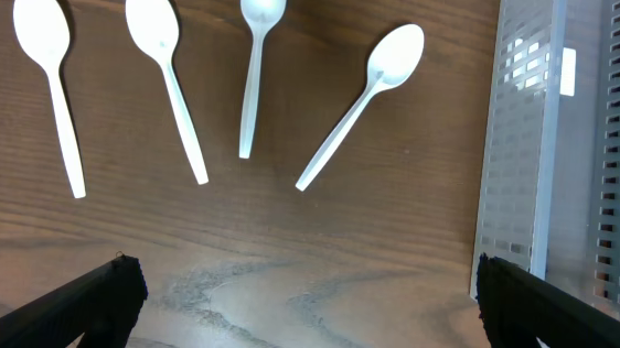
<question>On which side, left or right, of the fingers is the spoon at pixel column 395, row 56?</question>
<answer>right</answer>
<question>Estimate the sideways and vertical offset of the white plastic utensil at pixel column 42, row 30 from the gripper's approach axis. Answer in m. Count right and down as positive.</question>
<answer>[-0.207, -0.035]</answer>
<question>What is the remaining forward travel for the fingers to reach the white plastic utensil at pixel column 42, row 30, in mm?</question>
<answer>220</answer>
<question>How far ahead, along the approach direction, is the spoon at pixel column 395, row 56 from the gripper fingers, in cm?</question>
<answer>23.8</answer>
